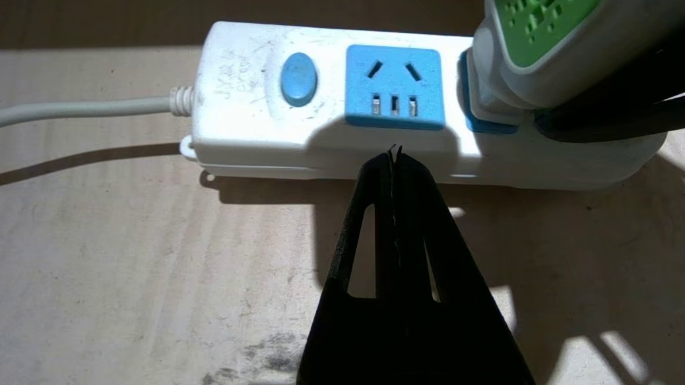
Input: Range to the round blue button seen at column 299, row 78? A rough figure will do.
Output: around 134 millimetres
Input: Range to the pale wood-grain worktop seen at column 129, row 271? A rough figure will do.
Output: around 170 millimetres
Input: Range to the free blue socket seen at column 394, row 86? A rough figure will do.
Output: around 132 millimetres
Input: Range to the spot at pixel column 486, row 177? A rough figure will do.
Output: around 151 millimetres
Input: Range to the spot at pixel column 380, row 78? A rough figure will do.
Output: around 132 millimetres
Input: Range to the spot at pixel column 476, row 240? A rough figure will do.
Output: around 173 millimetres
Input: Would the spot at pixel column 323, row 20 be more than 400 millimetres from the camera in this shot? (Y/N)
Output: N
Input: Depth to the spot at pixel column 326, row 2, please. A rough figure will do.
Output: around 232 millimetres
